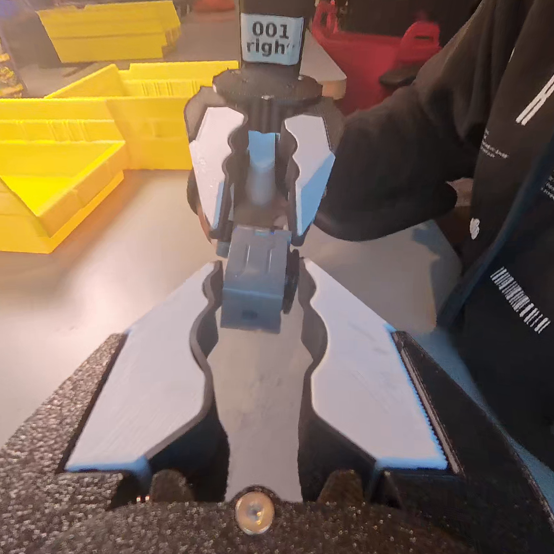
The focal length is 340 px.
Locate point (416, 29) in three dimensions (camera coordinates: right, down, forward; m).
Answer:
(0.375, -0.665, 0.983)

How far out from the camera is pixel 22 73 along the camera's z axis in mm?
807

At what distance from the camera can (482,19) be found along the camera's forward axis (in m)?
0.304

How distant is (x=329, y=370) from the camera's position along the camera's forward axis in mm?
82

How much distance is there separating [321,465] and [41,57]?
1134 mm

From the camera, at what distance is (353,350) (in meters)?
0.088

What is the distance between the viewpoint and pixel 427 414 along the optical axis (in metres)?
0.072

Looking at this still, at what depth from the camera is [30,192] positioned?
0.475 meters

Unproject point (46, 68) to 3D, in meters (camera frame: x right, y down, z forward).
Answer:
(-0.560, -0.496, 0.833)

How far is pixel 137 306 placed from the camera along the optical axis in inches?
11.88

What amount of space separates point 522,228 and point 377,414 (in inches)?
7.79

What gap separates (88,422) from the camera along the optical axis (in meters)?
0.066

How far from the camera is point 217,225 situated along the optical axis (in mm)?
152

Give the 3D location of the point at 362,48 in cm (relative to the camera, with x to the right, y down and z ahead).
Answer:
(22.7, -60.8, 96.7)

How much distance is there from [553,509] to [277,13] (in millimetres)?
324
